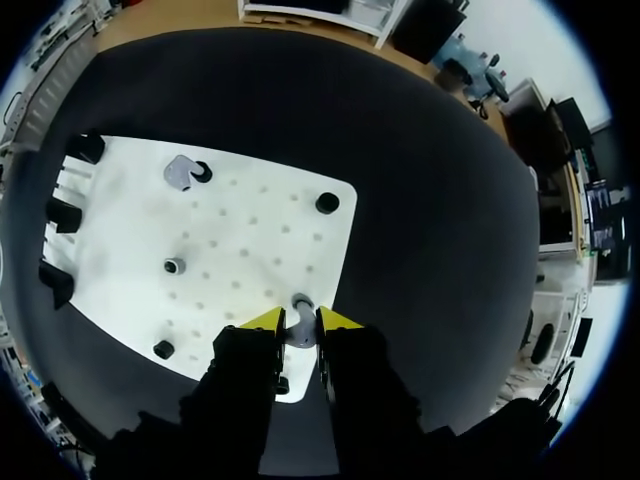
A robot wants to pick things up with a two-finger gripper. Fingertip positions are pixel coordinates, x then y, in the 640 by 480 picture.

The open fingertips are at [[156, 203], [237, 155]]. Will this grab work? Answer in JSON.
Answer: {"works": true}

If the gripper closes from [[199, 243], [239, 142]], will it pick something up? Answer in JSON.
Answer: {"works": false, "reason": "slips"}

